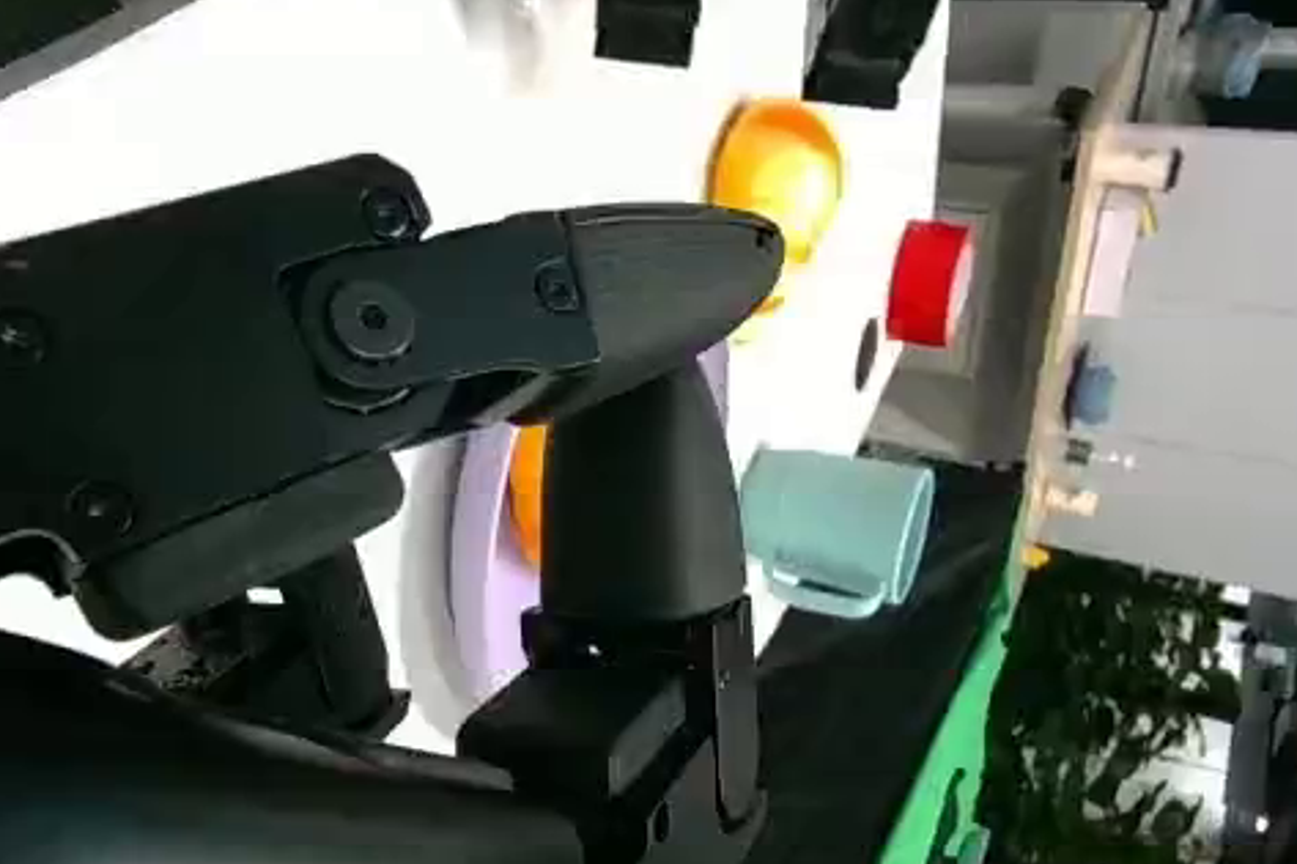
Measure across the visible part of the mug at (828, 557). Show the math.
Real size ≈ 9.0 cm
Opposite edges: (822, 612), (841, 457)
Size in the image = sqrt((841 - 822)^2 + (612 - 457)^2) = 156 px
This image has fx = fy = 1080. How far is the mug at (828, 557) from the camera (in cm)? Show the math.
Depth = focal length * real size / size in the image = 1080 * 9.0 / 156 = 62.3 cm
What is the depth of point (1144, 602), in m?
3.889
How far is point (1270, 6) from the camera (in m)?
2.164
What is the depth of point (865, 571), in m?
0.588
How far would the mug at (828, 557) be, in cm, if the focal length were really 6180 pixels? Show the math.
Depth = focal length * real size / size in the image = 6180 * 9.0 / 156 = 356.5 cm
